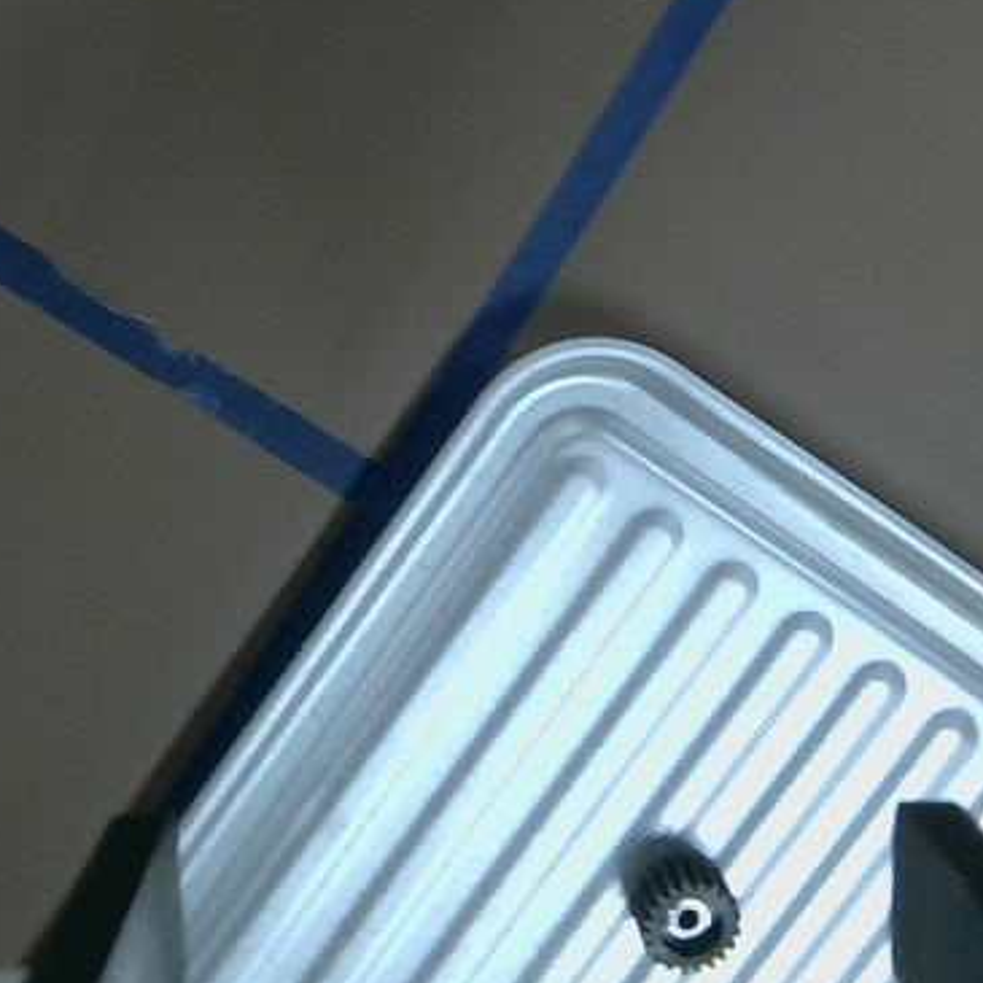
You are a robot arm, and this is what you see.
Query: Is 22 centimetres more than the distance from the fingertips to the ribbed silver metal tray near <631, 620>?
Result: yes
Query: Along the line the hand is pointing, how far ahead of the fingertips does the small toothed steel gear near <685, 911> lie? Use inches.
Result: 3.8 inches
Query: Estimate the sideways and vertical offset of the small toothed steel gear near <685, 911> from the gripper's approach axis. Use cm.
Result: right: 4.0 centimetres, then down: 6.2 centimetres
